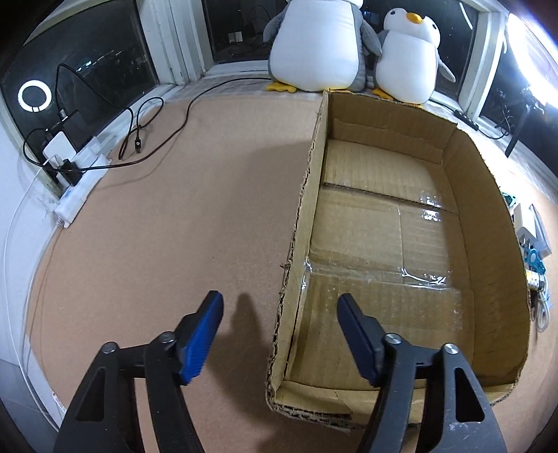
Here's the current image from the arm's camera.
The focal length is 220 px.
[request] The spot at (402, 232) vs the spot at (185, 355), which is nearer the lens?
[reply] The spot at (185, 355).
[request] Depth to the spot at (332, 335), please.
[reply] 128 millimeters.
[request] Where along the depth axis is the spot at (332, 151), counting from the camera?
[reply] 214 millimeters.
[request] Please determine how far apart the spot at (402, 232) and the spot at (226, 93) are.
[reply] 384 millimeters.
